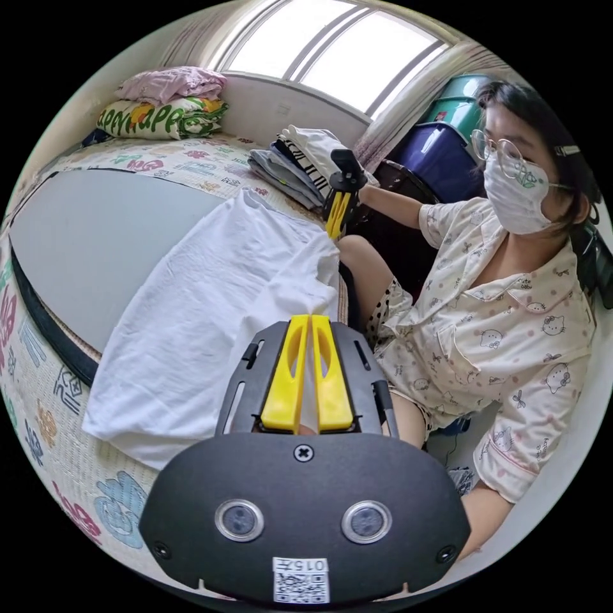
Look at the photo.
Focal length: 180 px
[INFO] depth of the spot at pixel (301,223): 61.0 cm
[INFO] the spot at pixel (392,338)/the spot at pixel (211,387) closer to camera: the spot at pixel (211,387)
[INFO] the spot at pixel (338,272) camera range: 57.8 cm
